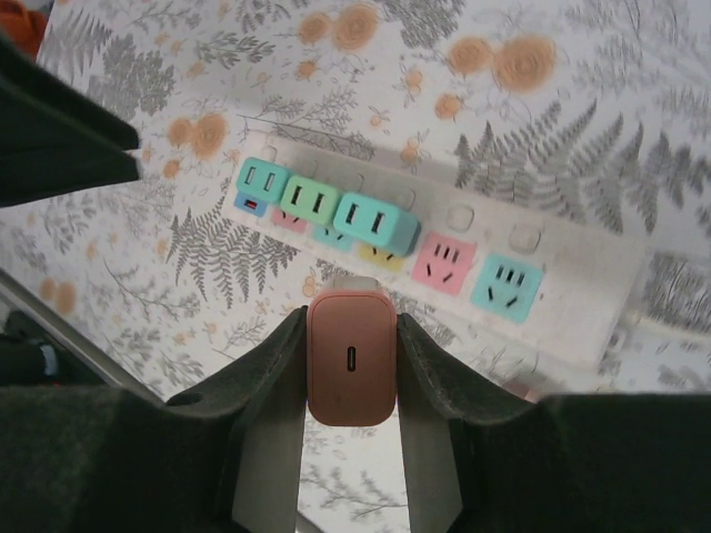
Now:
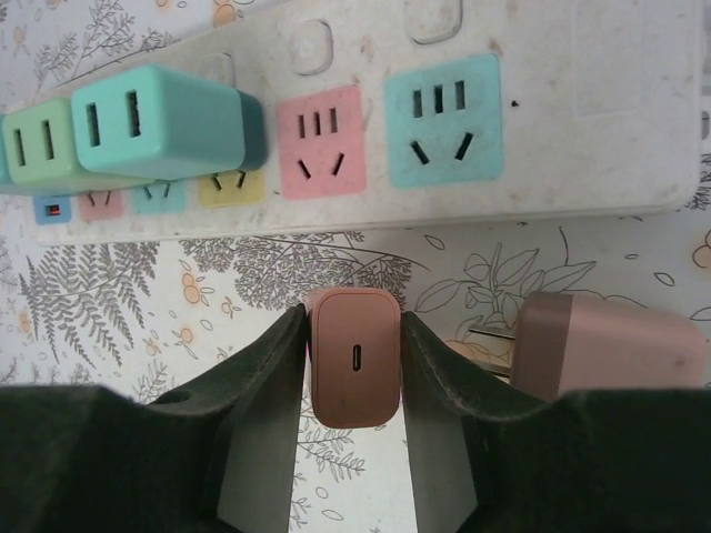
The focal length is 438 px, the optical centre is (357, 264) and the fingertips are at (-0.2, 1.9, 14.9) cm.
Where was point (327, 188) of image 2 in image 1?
[436, 285]
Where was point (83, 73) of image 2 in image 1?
[299, 127]
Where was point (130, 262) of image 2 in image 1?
[272, 251]
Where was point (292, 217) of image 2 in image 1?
[411, 289]
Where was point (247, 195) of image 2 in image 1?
[390, 265]
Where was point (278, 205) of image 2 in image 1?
[405, 279]
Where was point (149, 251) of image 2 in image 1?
[290, 251]
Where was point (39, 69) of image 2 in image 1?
[266, 105]
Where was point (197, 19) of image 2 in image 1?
[392, 146]
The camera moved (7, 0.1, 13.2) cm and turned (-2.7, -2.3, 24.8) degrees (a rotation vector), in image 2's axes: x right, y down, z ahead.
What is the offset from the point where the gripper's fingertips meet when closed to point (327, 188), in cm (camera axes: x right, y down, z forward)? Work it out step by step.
In image 1: (436, 285)
Lens distortion: small
Corrected for the turn = (436, 285) rotated by (2.7, 2.3, -24.8) degrees = (451, 226)
Disparity in x = 451 − 327 = 124 px
Pixels from centre = 451 − 357 = 94 px
Depth = (focal length × move right − pixels from centre × move ahead) / disparity = (438 × 7 − 94 × 13.2) / 124 = (3066 − 1240.8) / 124 = 1825.2 / 124 = 14.7 cm
Right of the camera = (x − centre x) × depth / focal length = (327 − 357) × 14.7 / 438 = -1.0 cm
Down from the camera = (y − centre y) × depth / focal length = (188 − 264) × 14.7 / 438 = -2.6 cm
Offset = (right, down, depth) − fingertips = (-1.0, -2.6, 14.7) − (-0.2, 1.9, 14.9) = (-0.8, -4.5, -0.2) cm
If I closed now, would that point be between the fingertips? no
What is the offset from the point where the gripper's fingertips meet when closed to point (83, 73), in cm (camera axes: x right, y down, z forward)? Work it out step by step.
In image 1: (299, 127)
Lens distortion: small
Corrected for the turn = (299, 127) rotated by (2.7, 2.3, -24.8) degrees = (259, 139)
Disparity in x = 259 − 83 = 176 px
Pixels from centre = 259 − 357 = -98 px
Depth = (focal length × move right − pixels from centre × move ahead) / disparity = (438 × 7 − (-98) × 13.2) / 176 = (3066 − (-1293.6)) / 176 = 4359.6 / 176 = 24.8 cm
Right of the camera ≈ -15.7 cm
Down from the camera ≈ -11.0 cm
Offset = (right, down, depth) − fingertips = (-15.7, -11.0, 24.8) − (-0.2, 1.9, 14.9) = (-15.5, -12.9, 9.9) cm
If I closed now, would that point be between the fingertips? no
